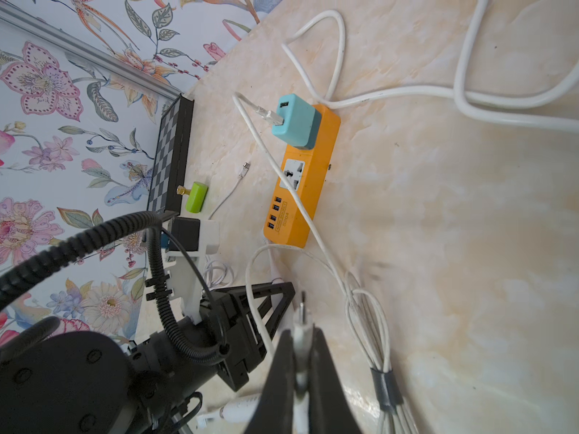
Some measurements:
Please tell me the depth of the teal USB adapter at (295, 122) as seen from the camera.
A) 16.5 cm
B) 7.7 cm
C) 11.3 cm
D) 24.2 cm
D
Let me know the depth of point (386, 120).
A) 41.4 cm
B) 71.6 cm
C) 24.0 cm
C
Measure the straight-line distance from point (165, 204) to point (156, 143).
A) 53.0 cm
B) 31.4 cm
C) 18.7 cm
B
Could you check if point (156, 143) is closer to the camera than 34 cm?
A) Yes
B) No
B
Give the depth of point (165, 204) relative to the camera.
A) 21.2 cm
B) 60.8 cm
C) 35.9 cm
B
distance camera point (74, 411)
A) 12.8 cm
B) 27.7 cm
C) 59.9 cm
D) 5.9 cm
A
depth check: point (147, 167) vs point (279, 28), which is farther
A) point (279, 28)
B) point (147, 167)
B
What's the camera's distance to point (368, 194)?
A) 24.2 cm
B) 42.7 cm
A
